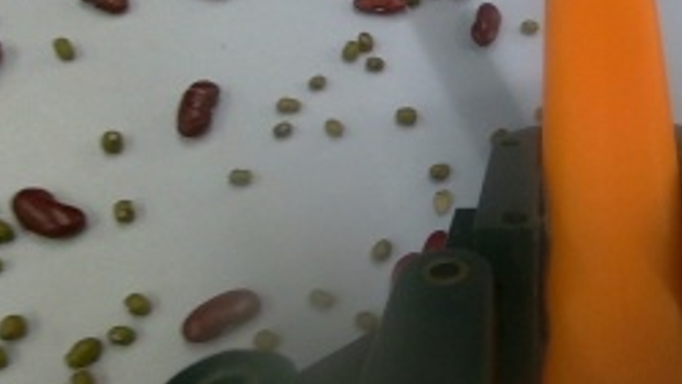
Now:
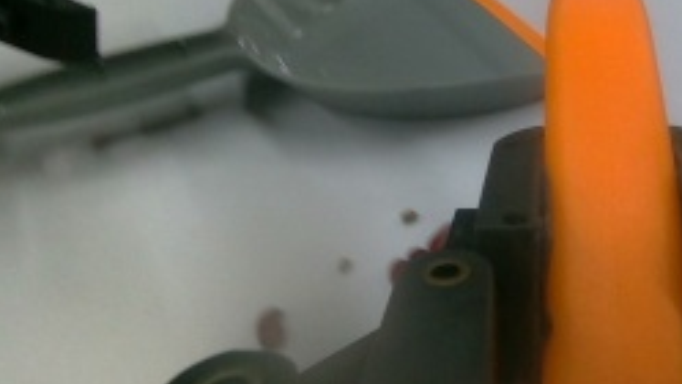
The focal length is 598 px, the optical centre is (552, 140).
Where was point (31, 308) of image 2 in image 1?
out of view
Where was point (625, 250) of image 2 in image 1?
moved
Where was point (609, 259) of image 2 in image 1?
moved
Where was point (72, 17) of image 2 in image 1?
moved
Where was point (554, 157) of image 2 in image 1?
moved
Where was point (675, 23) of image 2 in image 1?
out of view
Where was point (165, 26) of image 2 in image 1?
out of view
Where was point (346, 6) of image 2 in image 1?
out of view
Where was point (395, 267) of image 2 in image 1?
out of view
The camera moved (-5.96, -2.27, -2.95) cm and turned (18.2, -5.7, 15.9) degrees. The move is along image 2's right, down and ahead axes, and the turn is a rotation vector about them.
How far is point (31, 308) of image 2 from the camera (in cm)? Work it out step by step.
Same point in image 1: out of view, so can't triangulate
Estimated depth ≈ 20.9 cm
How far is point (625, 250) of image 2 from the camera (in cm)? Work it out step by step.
Same point in image 1: it moved, so can't triangulate
Estimated depth ≈ 8.2 cm
